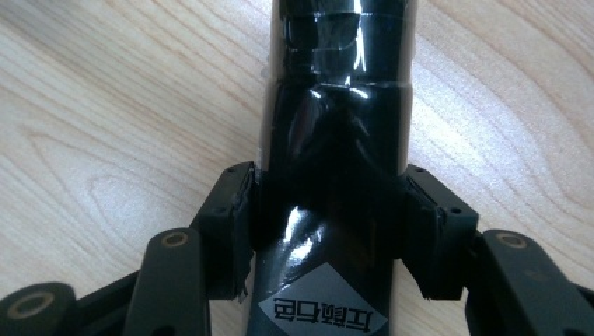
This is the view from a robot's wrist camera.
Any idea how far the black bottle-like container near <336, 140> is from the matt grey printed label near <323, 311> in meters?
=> ~0.042 m
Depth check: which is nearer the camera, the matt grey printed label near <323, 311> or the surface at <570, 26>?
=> the matt grey printed label near <323, 311>
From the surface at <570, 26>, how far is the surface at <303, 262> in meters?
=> ~0.117 m
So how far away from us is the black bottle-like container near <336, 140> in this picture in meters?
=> ~0.070 m
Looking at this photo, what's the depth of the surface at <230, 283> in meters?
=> ~0.071 m
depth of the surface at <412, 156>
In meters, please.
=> ~0.108 m
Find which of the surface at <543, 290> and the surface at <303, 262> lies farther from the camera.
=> the surface at <303, 262>
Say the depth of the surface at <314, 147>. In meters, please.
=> ~0.070 m
